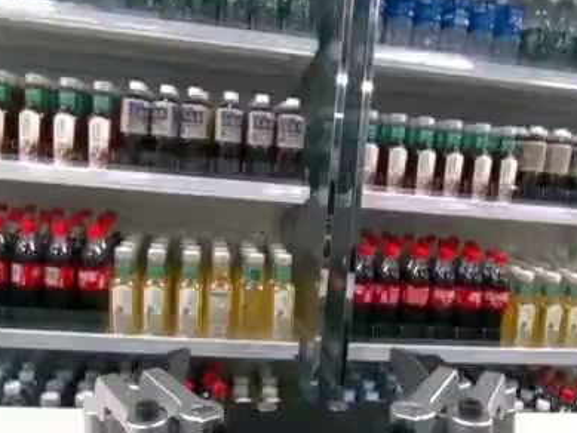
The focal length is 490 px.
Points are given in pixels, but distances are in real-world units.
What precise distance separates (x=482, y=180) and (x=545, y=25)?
44.0cm

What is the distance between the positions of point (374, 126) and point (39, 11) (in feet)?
2.619

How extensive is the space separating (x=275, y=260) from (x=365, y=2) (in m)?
0.588

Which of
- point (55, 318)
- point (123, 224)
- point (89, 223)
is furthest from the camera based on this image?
point (123, 224)

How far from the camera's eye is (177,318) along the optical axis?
108.6cm

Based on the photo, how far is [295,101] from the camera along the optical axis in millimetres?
1163

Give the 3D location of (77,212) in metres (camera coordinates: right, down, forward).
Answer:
(-0.557, -0.010, 1.266)

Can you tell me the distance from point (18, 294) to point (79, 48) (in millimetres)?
631

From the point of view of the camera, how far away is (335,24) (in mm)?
1059

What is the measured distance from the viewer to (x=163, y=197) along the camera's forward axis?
1348 millimetres

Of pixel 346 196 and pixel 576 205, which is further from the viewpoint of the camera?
pixel 576 205

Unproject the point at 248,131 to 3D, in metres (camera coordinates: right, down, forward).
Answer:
(-0.095, -0.198, 1.151)

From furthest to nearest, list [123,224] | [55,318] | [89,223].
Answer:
1. [123,224]
2. [89,223]
3. [55,318]

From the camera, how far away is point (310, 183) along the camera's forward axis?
1.128 m

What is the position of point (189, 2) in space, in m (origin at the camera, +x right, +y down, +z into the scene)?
(-0.230, -0.492, 1.135)

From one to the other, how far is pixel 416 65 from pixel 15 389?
1.190 meters

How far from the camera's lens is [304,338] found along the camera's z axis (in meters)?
1.094

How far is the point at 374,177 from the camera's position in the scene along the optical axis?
1.206 m

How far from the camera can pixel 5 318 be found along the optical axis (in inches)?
39.95

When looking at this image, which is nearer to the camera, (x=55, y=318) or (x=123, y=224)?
(x=55, y=318)

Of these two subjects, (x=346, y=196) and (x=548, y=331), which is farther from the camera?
(x=548, y=331)

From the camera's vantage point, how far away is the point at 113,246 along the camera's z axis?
1102mm

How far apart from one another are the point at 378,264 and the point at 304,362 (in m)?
0.297
